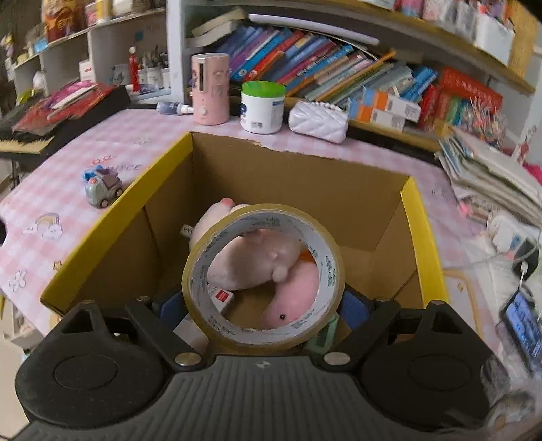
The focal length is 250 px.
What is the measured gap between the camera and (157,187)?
217mm

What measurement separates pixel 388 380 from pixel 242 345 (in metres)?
0.073

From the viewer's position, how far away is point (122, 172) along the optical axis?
40.5 cm

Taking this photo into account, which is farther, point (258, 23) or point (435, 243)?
point (258, 23)

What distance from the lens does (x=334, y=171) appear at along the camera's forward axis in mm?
246

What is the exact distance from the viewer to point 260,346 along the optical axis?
4.13 inches

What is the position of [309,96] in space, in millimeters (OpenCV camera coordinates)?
(127, -339, 599)

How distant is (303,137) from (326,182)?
0.315m

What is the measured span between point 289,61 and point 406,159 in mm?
381

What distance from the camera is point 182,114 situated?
0.598m

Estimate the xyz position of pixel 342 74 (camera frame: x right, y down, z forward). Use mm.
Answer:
(206, -380, 535)

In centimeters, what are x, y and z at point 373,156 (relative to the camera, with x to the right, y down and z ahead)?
(24.5, -14.9, 50.2)

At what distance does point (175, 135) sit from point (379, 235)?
0.450 m

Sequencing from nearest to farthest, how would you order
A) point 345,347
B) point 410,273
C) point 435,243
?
point 345,347, point 435,243, point 410,273

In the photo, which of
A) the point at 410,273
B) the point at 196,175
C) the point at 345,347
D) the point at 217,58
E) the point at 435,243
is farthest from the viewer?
the point at 217,58

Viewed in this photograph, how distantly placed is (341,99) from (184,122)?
40.0cm

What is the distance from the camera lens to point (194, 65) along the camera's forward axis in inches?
18.23

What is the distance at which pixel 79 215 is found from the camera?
0.322 meters

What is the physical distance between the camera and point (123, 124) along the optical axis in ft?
1.860

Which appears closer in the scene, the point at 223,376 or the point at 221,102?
the point at 223,376

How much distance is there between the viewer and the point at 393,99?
1.608 feet

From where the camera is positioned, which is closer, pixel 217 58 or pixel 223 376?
pixel 223 376
